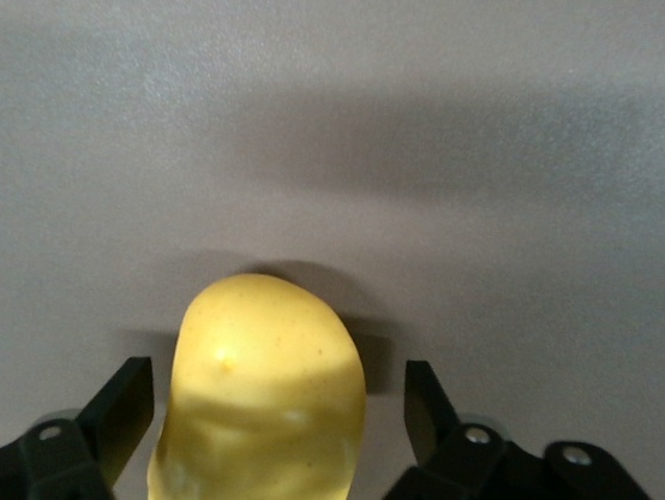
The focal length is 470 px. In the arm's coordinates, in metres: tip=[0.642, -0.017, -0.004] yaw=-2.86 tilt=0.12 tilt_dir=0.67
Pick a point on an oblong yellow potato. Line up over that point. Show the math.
Oblong yellow potato: pixel (263, 424)
Spot straight below the gripper: (279, 392)
Gap right in the image ≈ 0.005 m, after correcting for the viewing angle (in raw pixels, the point is left of the landing spot)
Gap up in the image ≈ 0.016 m, after correcting for the viewing angle (in raw pixels, the point is below the landing spot)
Image right, in the arm's axes = (cos(yaw), sin(yaw)) = (cos(-2.86), sin(-2.86)) = (-0.961, -0.278)
Image up, in the arm's axes = (-sin(yaw), cos(yaw)) = (0.278, -0.961)
Move = gap right × image right + gap up × image up = 0.005 × (-0.961, -0.278) + 0.016 × (0.278, -0.961) = (0.000, -0.017) m
Goal = tip + move = (0.642, -0.017) + (0.000, -0.017) = (0.642, -0.034) m
Length of the move = √(0.000² + (-0.017)²) = 0.017 m
Already lined up (within 0.02 m)? 0.017 < 0.02, so yes
